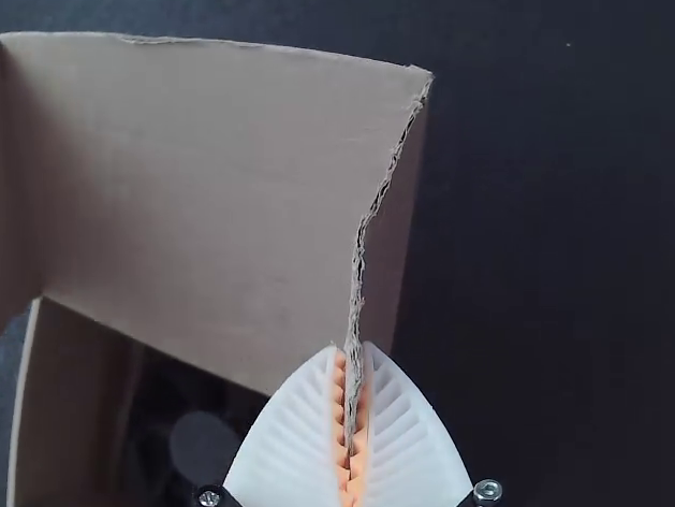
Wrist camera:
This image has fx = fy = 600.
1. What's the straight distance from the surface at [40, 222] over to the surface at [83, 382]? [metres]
0.099 m
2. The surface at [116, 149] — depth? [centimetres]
19.9 cm
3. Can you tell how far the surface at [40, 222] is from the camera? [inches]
8.7 in
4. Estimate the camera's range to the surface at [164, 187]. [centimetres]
19.8 cm
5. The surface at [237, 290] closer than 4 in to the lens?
No
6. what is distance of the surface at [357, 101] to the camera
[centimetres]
16.8 cm
